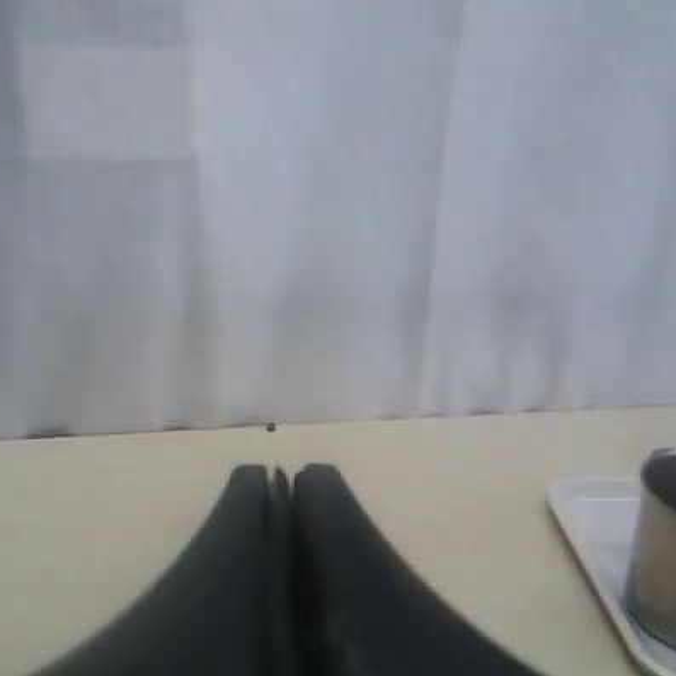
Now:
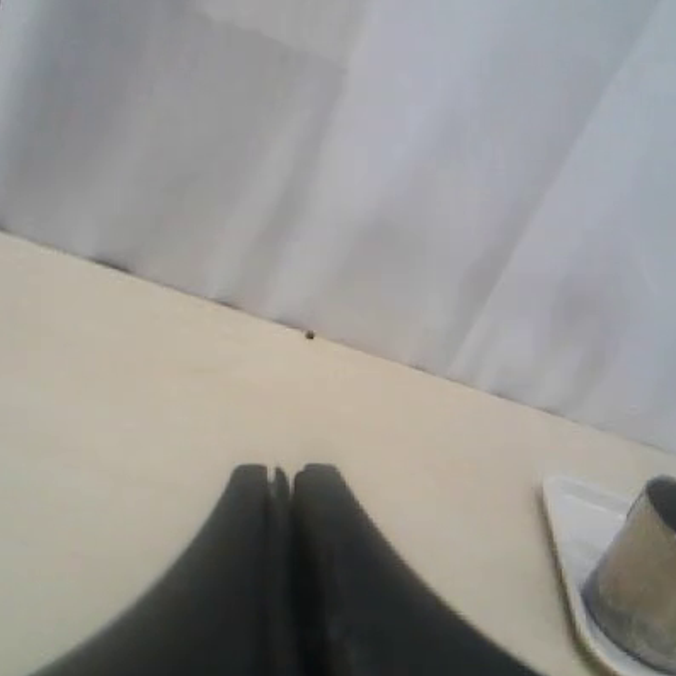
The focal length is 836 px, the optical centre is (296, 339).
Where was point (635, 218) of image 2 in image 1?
[537, 199]
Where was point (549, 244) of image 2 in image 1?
[464, 254]
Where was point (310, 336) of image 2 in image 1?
[271, 428]
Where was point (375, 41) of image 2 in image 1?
[217, 129]
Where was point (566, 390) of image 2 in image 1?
[539, 385]
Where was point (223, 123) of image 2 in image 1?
[102, 259]
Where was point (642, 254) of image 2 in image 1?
[558, 230]
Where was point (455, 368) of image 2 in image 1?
[423, 404]
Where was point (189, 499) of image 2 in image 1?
hidden
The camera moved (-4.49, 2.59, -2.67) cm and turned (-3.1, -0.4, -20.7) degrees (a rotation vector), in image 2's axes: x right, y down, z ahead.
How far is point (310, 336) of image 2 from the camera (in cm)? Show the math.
Same point in image 1: (271, 428)
Lens distortion: small
Corrected for the turn = (271, 428) rotated by (3.1, 0.4, 20.7) degrees = (255, 370)
Disparity in x = 255 - 310 = -55 px
Pixels from centre = 255 - 296 = -41 px
Depth = (focal length * move right - pixels from centre * move ahead) / disparity = (836 * (-4.49) - (-41) * (-2.67)) / (-55) = (-3753.64 - 109.47) / (-55) = -3863.11 / (-55) = 70.2 cm
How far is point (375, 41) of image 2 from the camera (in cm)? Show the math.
Same point in image 1: (217, 129)
Lens distortion: small
Corrected for the turn = (217, 129) rotated by (3.1, 0.4, 20.7) degrees = (310, 68)
Disparity in x = 310 - 375 = -65 px
Pixels from centre = 310 - 296 = 14 px
Depth = (focal length * move right - pixels from centre * move ahead) / disparity = (836 * (-4.49) - 14 * (-2.67)) / (-65) = (-3753.64 - (-37.38)) / (-65) = -3716.26 / (-65) = 57.2 cm
